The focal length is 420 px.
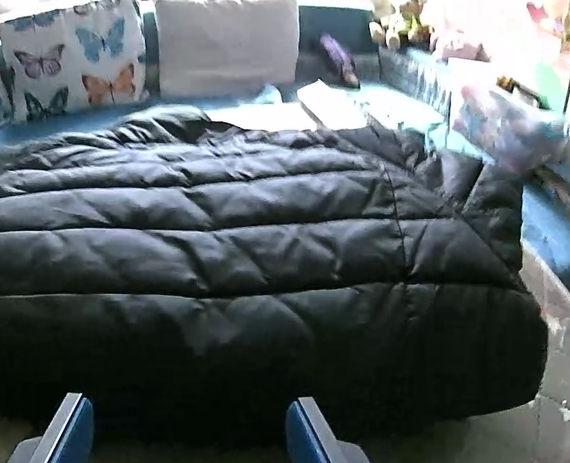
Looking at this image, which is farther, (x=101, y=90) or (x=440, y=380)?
(x=101, y=90)

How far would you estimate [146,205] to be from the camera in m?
0.222

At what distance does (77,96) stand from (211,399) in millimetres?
1777

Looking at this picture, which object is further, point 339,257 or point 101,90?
point 101,90

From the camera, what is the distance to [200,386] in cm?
17.0

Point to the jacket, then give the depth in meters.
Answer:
(199, 272), 0.189 meters

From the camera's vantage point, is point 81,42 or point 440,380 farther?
point 81,42

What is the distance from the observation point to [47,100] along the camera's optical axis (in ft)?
5.067

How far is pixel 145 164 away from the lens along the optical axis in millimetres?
263

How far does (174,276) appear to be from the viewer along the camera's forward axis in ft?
0.610

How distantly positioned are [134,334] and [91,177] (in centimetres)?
12.8

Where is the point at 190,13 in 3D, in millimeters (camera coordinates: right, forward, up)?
(-360, 1651, 989)

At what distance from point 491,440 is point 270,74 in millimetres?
1878

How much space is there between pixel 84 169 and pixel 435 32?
7.118 ft

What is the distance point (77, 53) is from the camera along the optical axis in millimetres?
1514

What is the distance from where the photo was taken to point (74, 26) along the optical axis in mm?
1464

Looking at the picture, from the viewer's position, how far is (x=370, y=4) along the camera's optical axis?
6.939ft

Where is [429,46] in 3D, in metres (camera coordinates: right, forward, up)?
(0.780, 1.912, 0.954)
